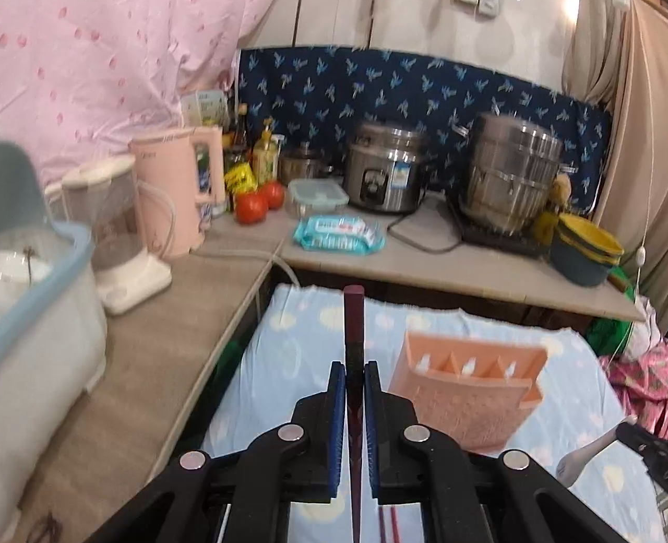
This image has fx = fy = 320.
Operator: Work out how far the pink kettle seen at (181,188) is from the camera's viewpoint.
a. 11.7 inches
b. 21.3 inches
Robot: b
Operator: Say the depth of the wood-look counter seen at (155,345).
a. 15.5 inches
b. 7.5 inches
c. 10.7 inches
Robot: a
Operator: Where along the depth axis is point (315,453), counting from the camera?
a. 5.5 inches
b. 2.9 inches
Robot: b
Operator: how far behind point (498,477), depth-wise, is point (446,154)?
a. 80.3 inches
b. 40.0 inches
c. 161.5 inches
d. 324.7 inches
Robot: b
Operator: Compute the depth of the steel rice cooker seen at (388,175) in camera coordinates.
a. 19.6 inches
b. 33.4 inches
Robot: b
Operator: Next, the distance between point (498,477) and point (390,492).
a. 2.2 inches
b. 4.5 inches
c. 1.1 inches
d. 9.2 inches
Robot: c
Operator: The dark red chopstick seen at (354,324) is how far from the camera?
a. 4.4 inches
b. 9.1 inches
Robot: a
